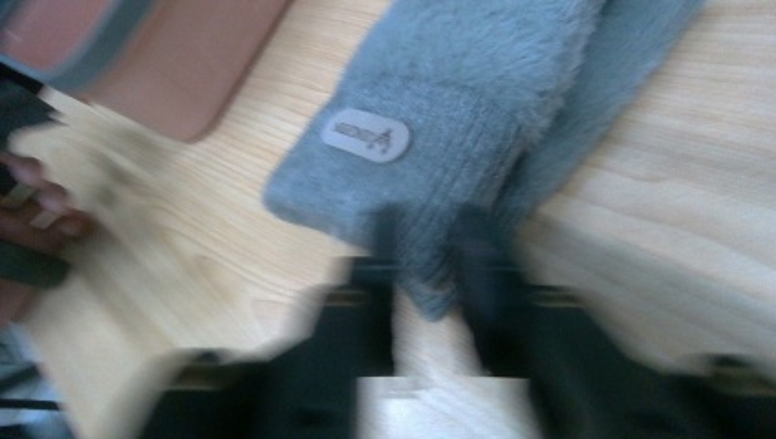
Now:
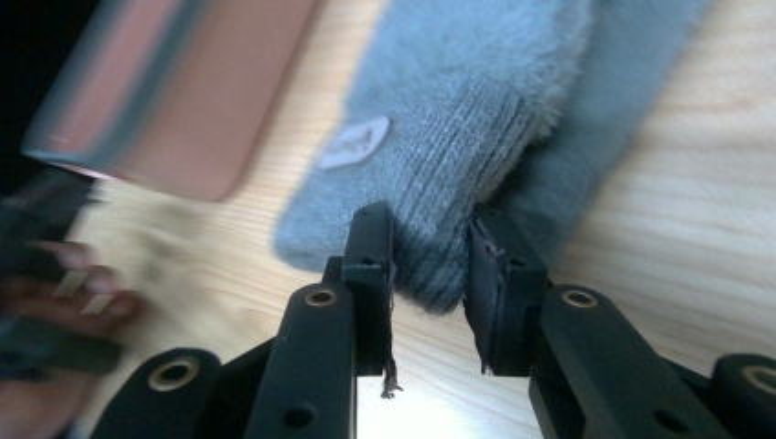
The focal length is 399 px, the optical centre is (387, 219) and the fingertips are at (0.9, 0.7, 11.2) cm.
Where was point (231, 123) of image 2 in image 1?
[209, 67]
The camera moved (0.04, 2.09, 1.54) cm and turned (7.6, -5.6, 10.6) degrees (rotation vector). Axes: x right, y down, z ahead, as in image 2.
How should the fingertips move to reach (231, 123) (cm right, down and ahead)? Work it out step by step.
Match in image 1: (209, 67)
Lens distortion: small
With the camera's turn undone = (209, 67) rotated by (-7.6, 5.6, -10.6) degrees = (241, 158)
Disparity in y = 158 - 123 = 35 px
Pixels from centre = 158 - 219 = -61 px
Depth = (focal length * move down - pixels from centre * move ahead) / disparity = (399 * 2.09 - (-61) * 1.54) / 35 = (833.91 - (-93.94)) / 35 = 927.85 / 35 = 26.5 cm
Right of the camera = (x - centre x) * depth / focal length = (231 - 387) * 26.5 / 399 = -10.4 cm
Down from the camera = (y - centre y) * depth / focal length = (123 - 219) * 26.5 / 399 = -6.4 cm
Offset = (right, down, depth) - fingertips = (-10.4, -6.4, 26.5) - (0.9, 0.7, 11.2) = (-11.3, -7.1, 15.3) cm
Between the fingers? no
